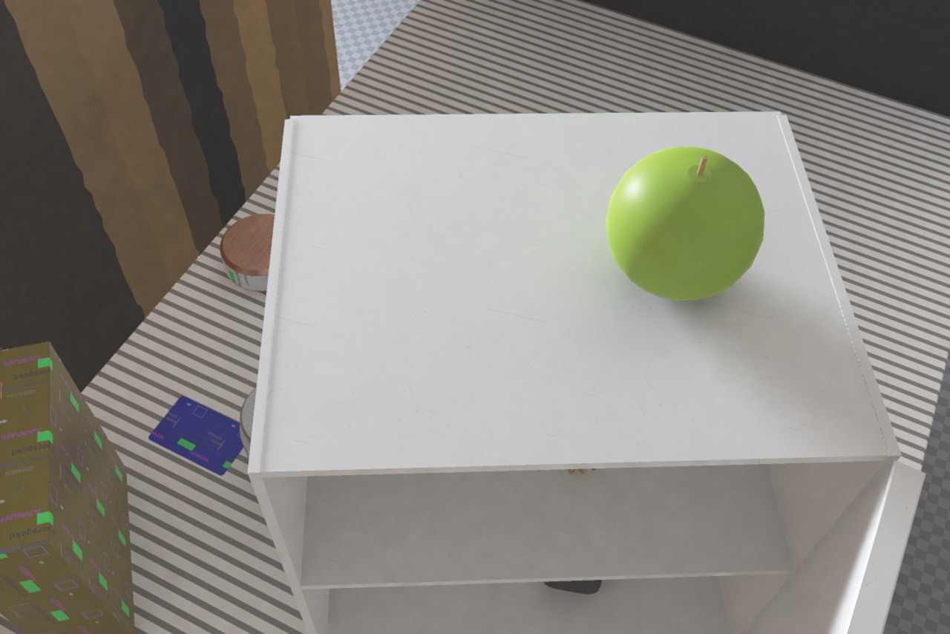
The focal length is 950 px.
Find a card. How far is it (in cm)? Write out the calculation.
Pixel: (200, 435)
Endpoints: (187, 459), (212, 410)
Apparent size = sqrt((212 - 187)**2 + (459 - 410)**2) = 55 px
True size ~ 5.3 cm
Depth = focal length * true size / apparent size = 950 * 5.3 / 55 = 91.5 cm
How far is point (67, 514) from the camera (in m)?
0.664
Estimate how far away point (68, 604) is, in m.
0.696
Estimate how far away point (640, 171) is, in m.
0.438
